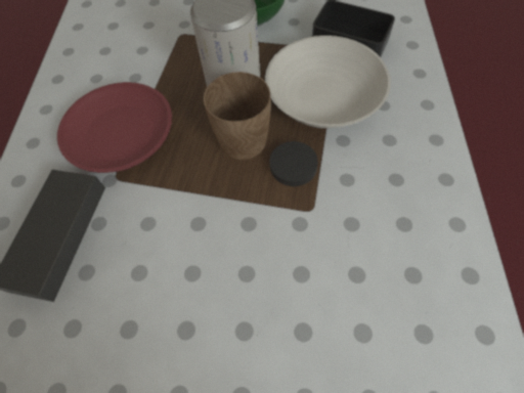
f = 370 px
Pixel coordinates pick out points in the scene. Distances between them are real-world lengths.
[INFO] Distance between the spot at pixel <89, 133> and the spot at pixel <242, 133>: 21 centimeters
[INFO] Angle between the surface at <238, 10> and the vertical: 90°
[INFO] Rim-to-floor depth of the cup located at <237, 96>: 7 centimeters
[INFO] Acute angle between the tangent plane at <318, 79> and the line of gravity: 90°
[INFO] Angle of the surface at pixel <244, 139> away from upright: 5°
